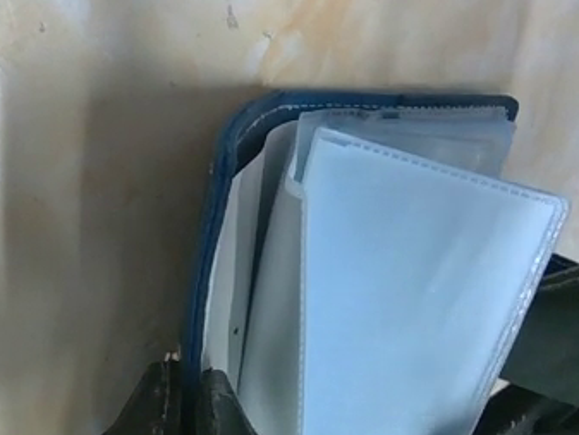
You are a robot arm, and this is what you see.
Operator: For this image, determine the depth of pixel column 203, row 296. A rough figure will do.
Robot: approximately 16 centimeters
Operator: Which one is closer to the lens, pixel column 554, row 287 or pixel column 160, row 298, in this image?
Robot: pixel column 160, row 298
Operator: Tell me how far into the scene pixel column 418, row 86 sits, measured from the camera. A rough figure will do.
Robot: approximately 21 centimeters
Operator: What's the depth of pixel column 298, row 35 in this frame? A rough figure will do.
Robot: approximately 17 centimeters
